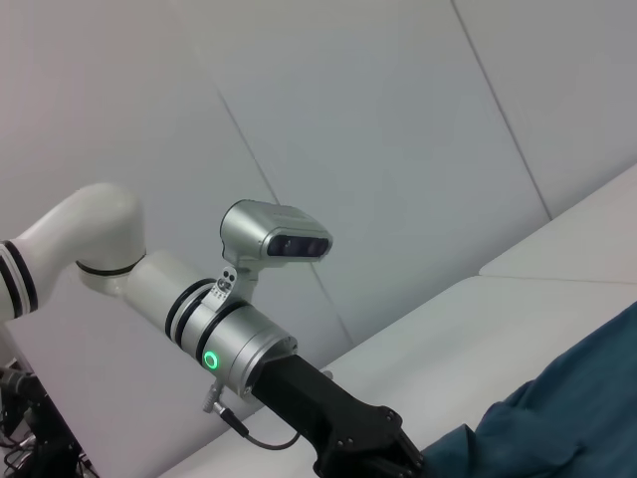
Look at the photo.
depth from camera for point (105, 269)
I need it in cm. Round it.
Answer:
57cm
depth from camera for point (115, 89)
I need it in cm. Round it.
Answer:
83cm
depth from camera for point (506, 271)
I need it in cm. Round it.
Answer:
87cm
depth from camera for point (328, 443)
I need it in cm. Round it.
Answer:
44cm
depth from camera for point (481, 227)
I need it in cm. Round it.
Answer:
100cm
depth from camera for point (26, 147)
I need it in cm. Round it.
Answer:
81cm
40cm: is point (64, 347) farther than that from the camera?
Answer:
Yes
